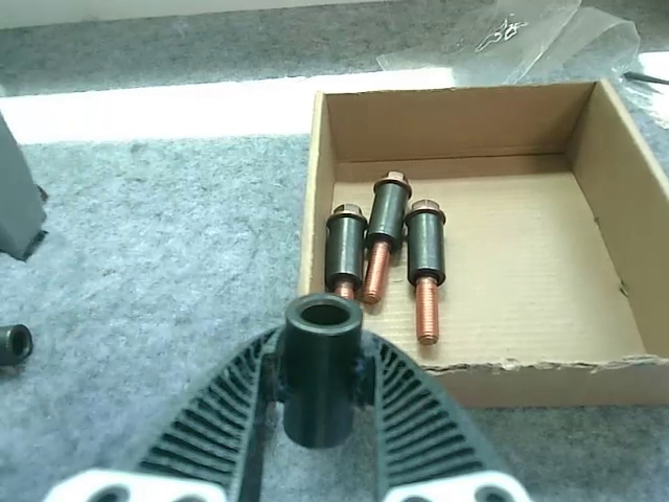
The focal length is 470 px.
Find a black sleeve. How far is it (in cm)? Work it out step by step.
Location: (319, 403)
Edge pixels: (313, 448), (321, 294)
Span in pixels = √((321 - 313)² + (448 - 294)²) = 154 px
Actual span ≈ 3.8 cm
Distance = focal length × actual span / span in pixels = 470 × 3.8 / 154 = 11.6 cm
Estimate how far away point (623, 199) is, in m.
0.226
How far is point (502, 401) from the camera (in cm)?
18.7
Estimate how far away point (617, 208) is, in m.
0.232
